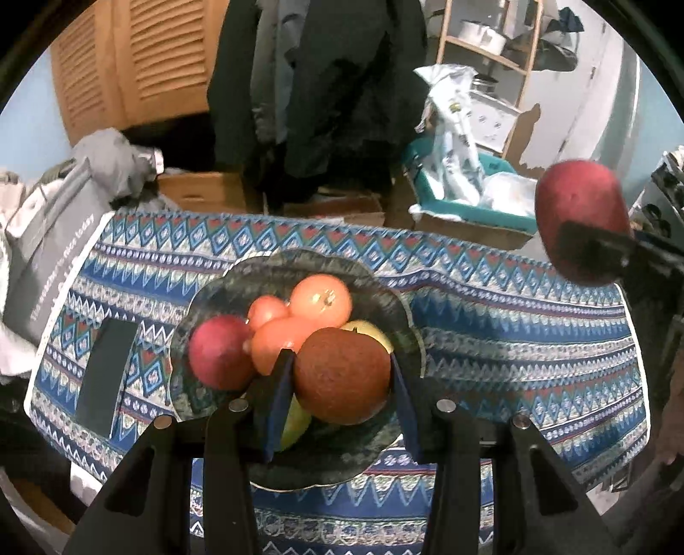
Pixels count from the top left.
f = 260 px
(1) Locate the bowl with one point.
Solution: (385,295)
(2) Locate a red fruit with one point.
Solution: (218,354)
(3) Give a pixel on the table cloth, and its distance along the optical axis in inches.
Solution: (513,325), 12.3 inches
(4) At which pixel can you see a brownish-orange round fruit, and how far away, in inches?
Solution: (342,376), 3.8 inches
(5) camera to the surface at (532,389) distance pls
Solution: 10.4 inches
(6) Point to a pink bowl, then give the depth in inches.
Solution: not visible
